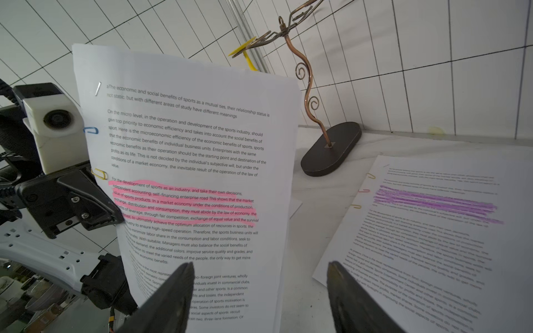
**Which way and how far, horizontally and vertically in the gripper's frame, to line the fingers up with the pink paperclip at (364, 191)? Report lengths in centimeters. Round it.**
To line the gripper up with the pink paperclip at (364, 191) in its own frame, it should move 22 centimeters to the right and 13 centimeters down.

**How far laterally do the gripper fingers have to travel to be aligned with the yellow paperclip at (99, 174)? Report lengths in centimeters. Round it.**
My estimate is 14 centimeters to the left.

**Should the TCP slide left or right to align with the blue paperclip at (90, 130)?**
I'd say left.

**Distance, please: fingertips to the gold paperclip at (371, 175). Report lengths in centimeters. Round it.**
My estimate: 40 centimeters.

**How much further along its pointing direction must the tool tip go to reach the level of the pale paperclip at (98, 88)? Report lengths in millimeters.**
79 millimeters from the fingertips.

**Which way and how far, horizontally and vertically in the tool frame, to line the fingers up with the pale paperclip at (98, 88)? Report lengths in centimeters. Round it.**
The sideways and vertical offset from the gripper's axis to the pale paperclip at (98, 88) is 12 centimeters to the left and 7 centimeters up.

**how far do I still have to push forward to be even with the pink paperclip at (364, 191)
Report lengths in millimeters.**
That'd be 265 millimeters.

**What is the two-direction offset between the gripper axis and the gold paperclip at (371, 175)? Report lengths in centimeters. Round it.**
It's 25 centimeters to the right and 11 centimeters down in the gripper's frame.

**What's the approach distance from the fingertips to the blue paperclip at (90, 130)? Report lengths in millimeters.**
83 millimeters from the fingertips.

